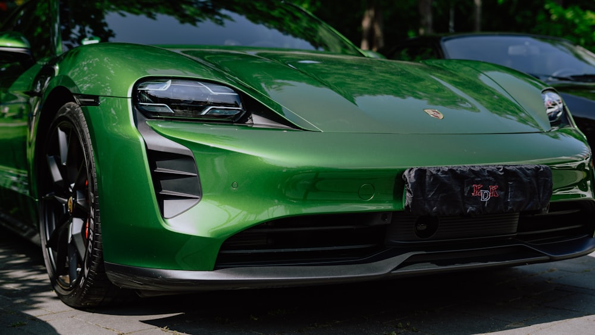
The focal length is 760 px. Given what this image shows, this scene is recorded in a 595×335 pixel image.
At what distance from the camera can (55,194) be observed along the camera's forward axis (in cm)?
354

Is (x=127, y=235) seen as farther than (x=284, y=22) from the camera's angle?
No

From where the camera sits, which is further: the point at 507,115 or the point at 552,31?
the point at 552,31

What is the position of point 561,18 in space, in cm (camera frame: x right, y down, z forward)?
(506, -284, 1454)

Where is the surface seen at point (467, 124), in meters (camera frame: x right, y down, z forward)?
(0.70, -0.18, 3.13)

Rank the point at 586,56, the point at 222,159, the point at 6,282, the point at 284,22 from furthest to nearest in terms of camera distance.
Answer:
1. the point at 586,56
2. the point at 284,22
3. the point at 6,282
4. the point at 222,159

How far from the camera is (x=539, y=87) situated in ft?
12.1

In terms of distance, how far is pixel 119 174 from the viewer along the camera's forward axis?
2.75 meters

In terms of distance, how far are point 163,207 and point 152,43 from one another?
1.50 metres

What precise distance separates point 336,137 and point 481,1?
26.1m

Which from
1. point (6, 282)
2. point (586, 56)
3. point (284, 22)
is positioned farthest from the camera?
point (586, 56)

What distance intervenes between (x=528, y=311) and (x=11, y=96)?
9.33ft

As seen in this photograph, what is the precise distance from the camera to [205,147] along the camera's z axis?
2650mm

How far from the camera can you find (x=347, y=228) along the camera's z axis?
285 centimetres

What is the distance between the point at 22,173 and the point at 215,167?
1.69m

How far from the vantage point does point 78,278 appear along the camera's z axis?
10.3ft

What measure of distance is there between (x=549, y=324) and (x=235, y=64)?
1.68 meters

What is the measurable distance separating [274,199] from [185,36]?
1711mm

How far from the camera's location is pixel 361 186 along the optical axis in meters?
2.71

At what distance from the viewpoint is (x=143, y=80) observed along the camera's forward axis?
284 cm

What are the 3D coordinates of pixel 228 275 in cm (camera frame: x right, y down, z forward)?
(-24, 37, 264)

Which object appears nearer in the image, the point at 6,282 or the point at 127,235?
the point at 127,235

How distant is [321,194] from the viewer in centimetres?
267
